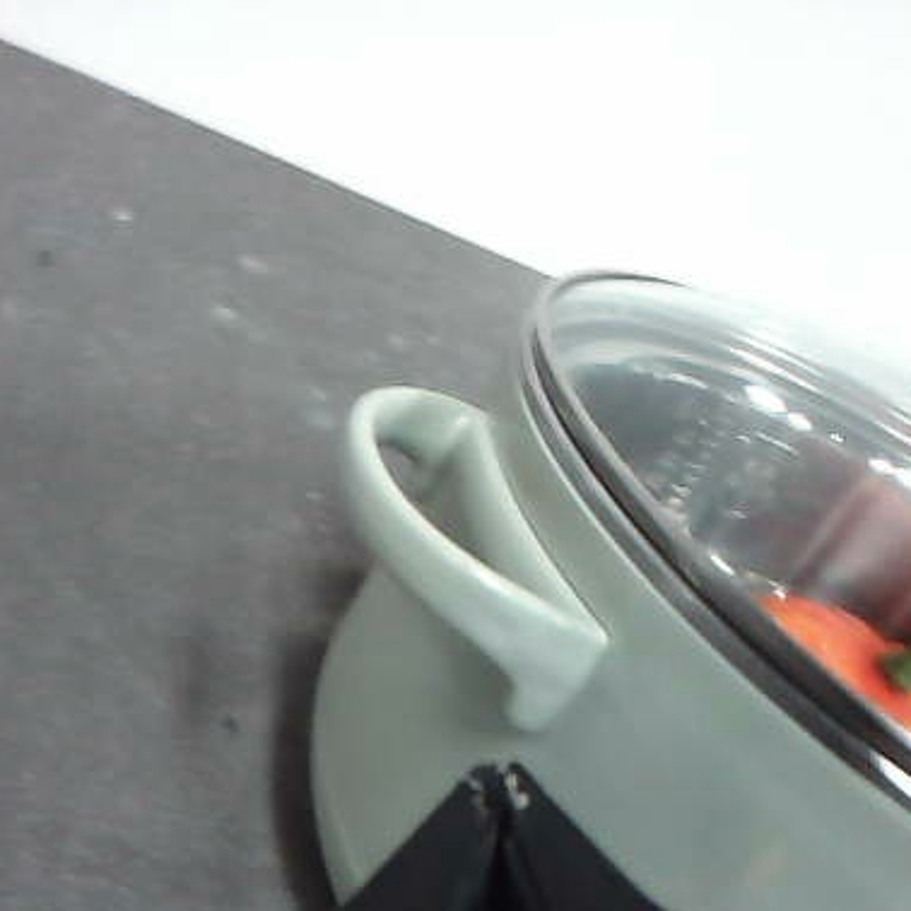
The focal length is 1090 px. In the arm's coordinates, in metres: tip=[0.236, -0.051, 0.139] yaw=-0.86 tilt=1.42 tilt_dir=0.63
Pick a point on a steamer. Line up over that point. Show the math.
Steamer: at (673, 798)
Going straight down, the gripper lands: below the image
Offset right in the image ≈ 0.039 m
Offset up in the image ≈ 0.044 m
Image right, in the arm's axes = (cos(yaw), sin(yaw)) = (cos(-0.86), sin(-0.86)) = (0.652, -0.758)
Image up, in the arm's axes = (-sin(yaw), cos(yaw)) = (0.758, 0.652)
Move = offset right × image right + offset up × image up = 0.039 × (0.652, -0.758) + 0.044 × (0.758, 0.652) = (0.059, -0.001) m
Goal = tip + move = (0.236, -0.051) + (0.059, -0.001) = (0.295, -0.052) m
Distance to move = √(0.059² + (-0.001)²) = 0.059 m
Lined up before the move (within 0.02 m)? 0.059 ≥ 0.02, so no
